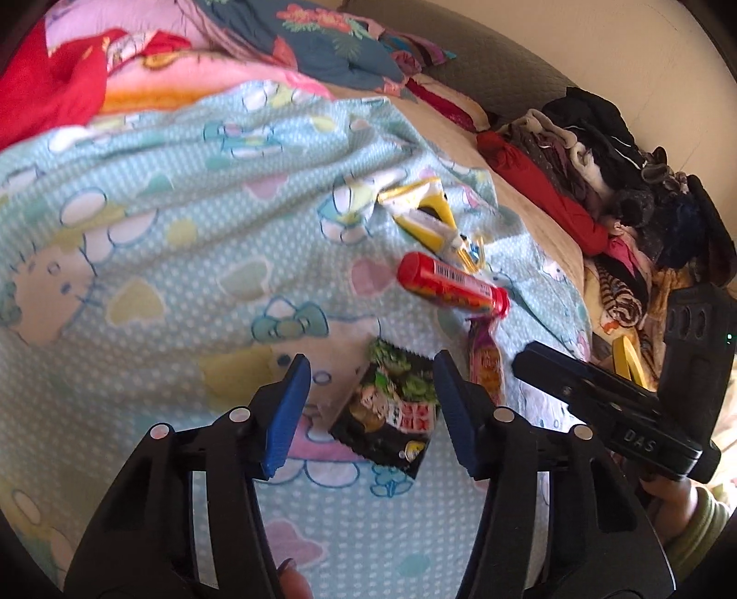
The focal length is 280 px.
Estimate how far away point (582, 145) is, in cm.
68.1
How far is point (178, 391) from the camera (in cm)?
9.6
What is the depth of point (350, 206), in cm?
20.9
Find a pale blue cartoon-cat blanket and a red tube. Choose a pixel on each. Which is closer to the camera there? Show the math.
Pale blue cartoon-cat blanket: at (184, 276), depth ~ 12.7 cm
Red tube: at (452, 286), depth ~ 19.2 cm
Comparison: 12.7 < 19.2
Closer: pale blue cartoon-cat blanket
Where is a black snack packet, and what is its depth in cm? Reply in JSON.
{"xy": [387, 414], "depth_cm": 12.7}
